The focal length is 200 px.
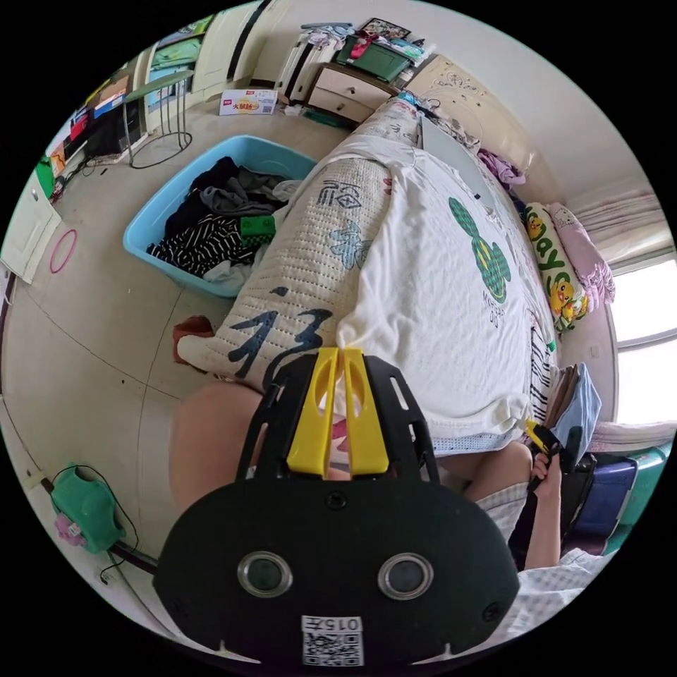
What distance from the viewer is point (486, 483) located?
0.326 m

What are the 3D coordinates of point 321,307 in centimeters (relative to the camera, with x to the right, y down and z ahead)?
(-1.7, -3.3, 17.6)

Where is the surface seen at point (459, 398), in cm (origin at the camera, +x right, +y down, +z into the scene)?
(16.0, 7.3, 23.2)

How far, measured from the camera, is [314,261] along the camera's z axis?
18.9 cm

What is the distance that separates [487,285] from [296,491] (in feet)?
1.460

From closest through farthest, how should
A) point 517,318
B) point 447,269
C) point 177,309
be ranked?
point 447,269 → point 517,318 → point 177,309

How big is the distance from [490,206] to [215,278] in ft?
3.141

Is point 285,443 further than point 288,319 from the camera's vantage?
No

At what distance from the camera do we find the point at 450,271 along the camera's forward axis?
0.876 feet

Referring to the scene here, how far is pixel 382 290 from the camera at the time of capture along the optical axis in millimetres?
204

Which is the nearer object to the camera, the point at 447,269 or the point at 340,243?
the point at 340,243

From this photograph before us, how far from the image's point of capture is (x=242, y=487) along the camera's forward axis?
4.7 cm

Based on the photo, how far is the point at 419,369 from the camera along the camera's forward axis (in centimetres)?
20.6

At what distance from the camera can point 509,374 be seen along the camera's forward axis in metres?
0.326

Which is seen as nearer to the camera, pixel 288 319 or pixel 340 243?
pixel 288 319

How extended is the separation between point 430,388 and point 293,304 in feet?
0.567

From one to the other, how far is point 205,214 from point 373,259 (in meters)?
0.488

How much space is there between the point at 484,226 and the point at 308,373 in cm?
60.5

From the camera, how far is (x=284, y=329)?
166mm

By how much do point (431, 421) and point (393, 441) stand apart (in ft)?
0.557

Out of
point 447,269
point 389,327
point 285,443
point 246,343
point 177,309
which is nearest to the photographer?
point 285,443

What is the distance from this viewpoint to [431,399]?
0.682ft

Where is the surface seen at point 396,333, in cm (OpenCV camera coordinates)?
(5.9, -1.2, 20.1)
